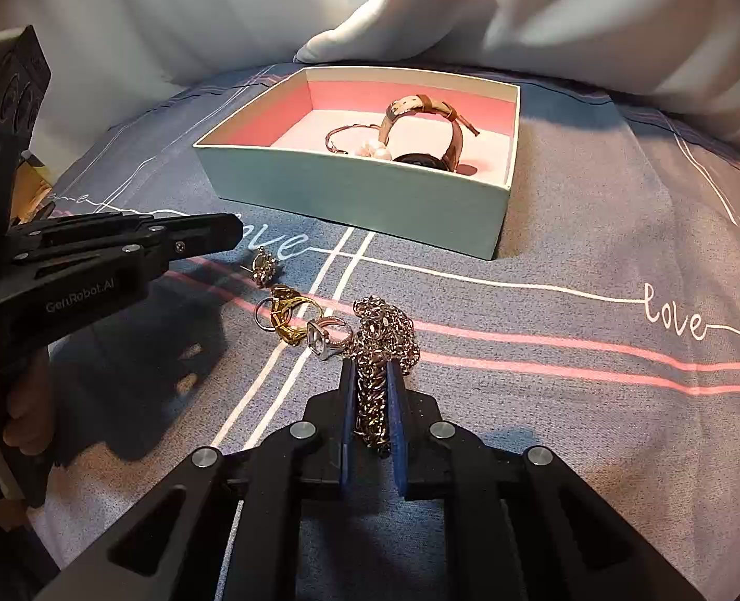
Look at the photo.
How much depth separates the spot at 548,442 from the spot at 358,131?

~15cm

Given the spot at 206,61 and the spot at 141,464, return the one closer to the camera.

the spot at 141,464

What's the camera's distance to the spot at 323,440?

~8cm

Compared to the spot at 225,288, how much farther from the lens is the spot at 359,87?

~8cm

